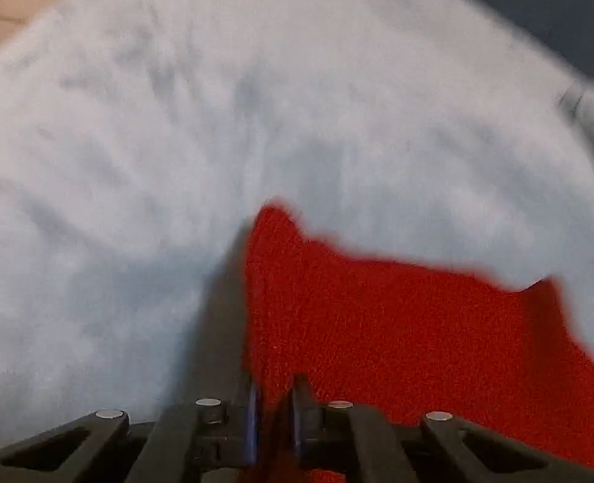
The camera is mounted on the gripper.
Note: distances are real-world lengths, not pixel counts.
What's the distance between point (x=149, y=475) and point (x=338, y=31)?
about 0.560 m
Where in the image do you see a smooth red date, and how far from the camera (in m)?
not in view
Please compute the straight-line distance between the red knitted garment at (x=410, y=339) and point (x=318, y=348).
about 0.060 m
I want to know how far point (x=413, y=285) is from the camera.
about 0.267 m
